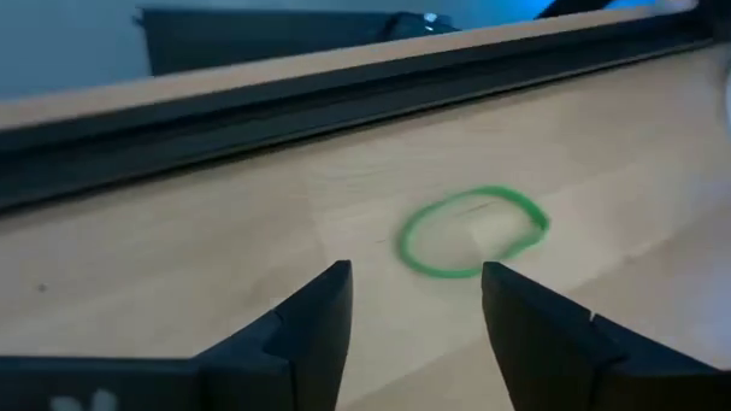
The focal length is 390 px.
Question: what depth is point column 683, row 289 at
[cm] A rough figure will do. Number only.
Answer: 20

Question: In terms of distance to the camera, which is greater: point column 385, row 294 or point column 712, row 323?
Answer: point column 712, row 323

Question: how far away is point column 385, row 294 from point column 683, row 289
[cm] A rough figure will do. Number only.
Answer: 17

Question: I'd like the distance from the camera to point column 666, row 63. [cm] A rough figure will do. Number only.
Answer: 23

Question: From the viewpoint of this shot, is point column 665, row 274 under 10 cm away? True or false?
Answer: False

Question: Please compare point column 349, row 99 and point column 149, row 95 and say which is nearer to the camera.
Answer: point column 149, row 95

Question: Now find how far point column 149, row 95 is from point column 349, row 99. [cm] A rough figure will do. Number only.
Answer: 7

